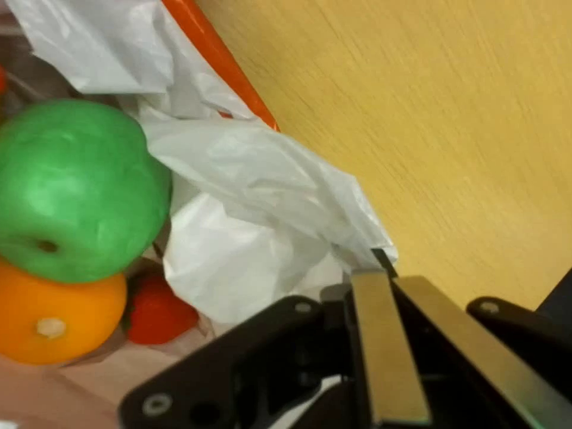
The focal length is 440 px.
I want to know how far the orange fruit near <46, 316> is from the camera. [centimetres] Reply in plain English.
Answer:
The camera sees the orange fruit near <46, 316> at a depth of 20.8 cm.
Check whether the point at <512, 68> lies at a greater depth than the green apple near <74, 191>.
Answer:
Yes
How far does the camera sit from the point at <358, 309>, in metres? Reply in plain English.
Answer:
The z-distance from the camera to the point at <358, 309> is 0.116 m.
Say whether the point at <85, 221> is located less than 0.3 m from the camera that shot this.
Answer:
Yes
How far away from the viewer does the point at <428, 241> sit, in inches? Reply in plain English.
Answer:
In camera coordinates, the point at <428, 241> has a depth of 15.9 in.
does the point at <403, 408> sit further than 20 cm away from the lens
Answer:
No
